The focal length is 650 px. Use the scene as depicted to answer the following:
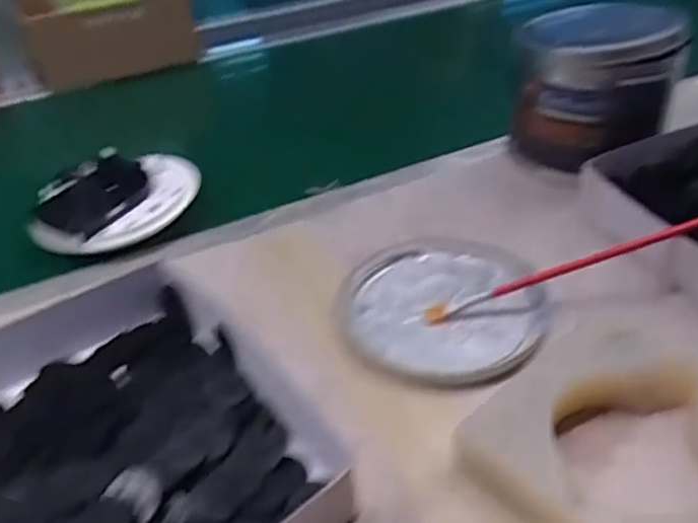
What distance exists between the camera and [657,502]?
0.283 m

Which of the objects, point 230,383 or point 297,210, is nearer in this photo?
point 230,383

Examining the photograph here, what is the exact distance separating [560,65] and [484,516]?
33.2 cm

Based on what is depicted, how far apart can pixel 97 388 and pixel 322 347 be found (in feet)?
0.431

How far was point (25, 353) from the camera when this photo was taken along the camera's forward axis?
39.2cm

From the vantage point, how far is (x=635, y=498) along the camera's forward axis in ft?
0.946

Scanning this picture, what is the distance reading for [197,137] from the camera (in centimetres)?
104.6

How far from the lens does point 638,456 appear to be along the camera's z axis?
0.317 m

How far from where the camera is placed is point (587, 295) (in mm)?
402

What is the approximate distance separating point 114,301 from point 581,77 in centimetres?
35.6

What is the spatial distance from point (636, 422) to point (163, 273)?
28.8 centimetres

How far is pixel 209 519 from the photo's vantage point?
0.301m

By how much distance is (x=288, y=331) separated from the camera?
0.383 metres

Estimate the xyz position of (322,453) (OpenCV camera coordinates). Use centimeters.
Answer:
(-1.3, 9.7, 32.7)

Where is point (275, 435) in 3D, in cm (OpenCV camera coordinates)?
(-3.8, 9.0, 33.8)

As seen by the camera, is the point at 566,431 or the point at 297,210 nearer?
the point at 566,431

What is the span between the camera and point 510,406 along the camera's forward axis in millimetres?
322

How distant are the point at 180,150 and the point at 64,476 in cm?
80.7

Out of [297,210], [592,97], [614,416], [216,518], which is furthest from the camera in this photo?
[297,210]

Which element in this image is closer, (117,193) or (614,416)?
(614,416)

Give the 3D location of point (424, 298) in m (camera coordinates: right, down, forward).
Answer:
(0.050, 0.024, 0.425)

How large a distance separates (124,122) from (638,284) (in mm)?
743

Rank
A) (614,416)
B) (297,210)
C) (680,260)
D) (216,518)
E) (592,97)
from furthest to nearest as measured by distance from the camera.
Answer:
(297,210) → (592,97) → (680,260) → (614,416) → (216,518)
